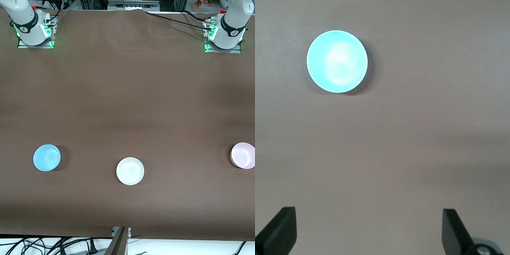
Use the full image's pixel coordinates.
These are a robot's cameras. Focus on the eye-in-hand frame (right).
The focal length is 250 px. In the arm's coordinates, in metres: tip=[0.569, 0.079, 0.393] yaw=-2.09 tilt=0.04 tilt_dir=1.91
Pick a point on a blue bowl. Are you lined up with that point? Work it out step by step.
Blue bowl: pixel (338, 62)
Spot straight below the gripper: (385, 124)
Error right in the picture ≈ -0.098 m
Error up in the picture ≈ 0.135 m
Picture right, in the arm's axes = (cos(yaw), sin(yaw)) = (cos(-2.09), sin(-2.09)) = (-0.496, -0.868)
Picture up, in the arm's axes = (-sin(yaw), cos(yaw)) = (0.868, -0.496)
Move = error right × picture right + error up × picture up = -0.098 × (-0.496, -0.868) + 0.135 × (0.868, -0.496) = (0.166, 0.018) m
Goal = tip + move = (0.569, 0.079) + (0.166, 0.018) = (0.735, 0.097) m
Length of the move = √(0.166² + 0.018²) = 0.167 m
Lined up (within 0.02 m)? 0.167 ≥ 0.02, so no
